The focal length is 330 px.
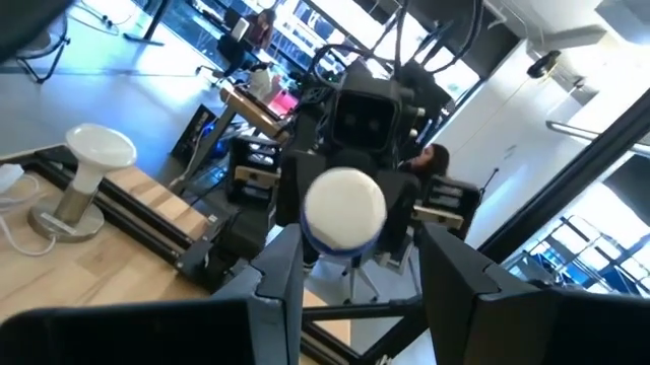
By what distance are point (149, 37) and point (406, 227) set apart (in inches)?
182.33

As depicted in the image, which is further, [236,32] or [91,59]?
[236,32]

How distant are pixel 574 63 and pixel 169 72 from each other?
186.62 inches

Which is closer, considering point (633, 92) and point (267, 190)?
point (267, 190)

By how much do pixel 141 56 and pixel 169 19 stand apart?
25.83 inches

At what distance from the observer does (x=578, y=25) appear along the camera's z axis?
3.34 metres

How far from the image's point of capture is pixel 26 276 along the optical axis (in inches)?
17.37

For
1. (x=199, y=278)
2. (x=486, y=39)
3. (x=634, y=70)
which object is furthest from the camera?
(x=486, y=39)

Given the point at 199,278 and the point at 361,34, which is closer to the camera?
the point at 199,278

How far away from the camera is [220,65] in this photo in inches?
153.59

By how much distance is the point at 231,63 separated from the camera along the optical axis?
3854mm

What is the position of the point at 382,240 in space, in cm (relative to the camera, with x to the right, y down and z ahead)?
(3.8, 3.9, 23.0)

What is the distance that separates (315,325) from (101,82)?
290.9cm

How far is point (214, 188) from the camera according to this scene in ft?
7.53

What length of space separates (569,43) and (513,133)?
114.3 centimetres

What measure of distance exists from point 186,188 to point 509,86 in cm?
405.4

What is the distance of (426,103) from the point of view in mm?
287

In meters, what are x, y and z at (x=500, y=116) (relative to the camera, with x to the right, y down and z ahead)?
(2.236, -0.902, 4.228)

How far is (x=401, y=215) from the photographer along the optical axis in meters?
0.22

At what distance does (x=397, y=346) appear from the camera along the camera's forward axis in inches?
24.69

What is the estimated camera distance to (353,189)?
0.11 metres

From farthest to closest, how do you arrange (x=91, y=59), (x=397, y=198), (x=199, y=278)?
(x=91, y=59) > (x=199, y=278) > (x=397, y=198)

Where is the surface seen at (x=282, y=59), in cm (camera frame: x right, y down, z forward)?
(-52.6, -149.8, 388.3)
